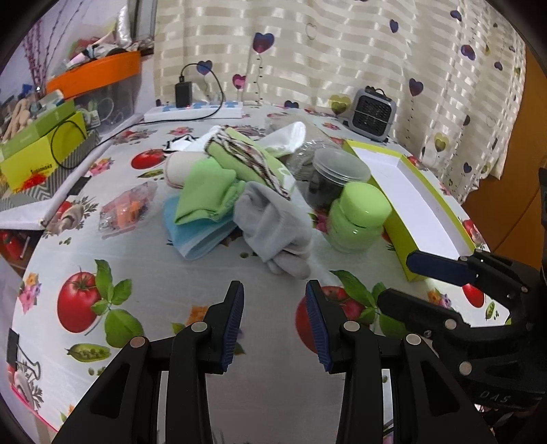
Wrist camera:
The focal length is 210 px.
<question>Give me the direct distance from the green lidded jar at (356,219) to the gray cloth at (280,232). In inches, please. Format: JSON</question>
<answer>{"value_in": 2.9}</answer>
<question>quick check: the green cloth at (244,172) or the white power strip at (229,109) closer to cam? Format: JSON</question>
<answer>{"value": "green cloth"}</answer>
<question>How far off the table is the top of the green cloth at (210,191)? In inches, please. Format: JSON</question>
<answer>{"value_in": 2.0}</answer>
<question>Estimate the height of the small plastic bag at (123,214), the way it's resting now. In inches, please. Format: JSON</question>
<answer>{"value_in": 1.0}</answer>
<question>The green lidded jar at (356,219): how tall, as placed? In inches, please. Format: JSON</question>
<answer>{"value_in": 2.4}</answer>
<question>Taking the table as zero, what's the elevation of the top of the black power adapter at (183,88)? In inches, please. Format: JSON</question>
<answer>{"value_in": 3.5}</answer>
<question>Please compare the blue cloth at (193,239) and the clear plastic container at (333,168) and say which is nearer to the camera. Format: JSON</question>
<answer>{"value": "blue cloth"}</answer>
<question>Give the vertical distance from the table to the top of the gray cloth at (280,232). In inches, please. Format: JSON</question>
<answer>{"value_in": 2.0}</answer>
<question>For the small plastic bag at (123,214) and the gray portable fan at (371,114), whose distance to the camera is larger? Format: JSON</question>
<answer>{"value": "gray portable fan"}</answer>
